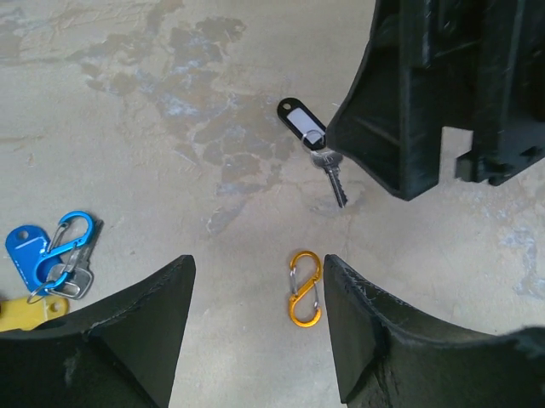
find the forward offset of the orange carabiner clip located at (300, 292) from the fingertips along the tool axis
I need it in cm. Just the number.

2.9

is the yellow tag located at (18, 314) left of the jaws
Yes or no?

Yes.

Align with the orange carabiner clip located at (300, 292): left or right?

right

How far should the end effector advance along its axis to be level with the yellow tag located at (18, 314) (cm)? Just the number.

0.6

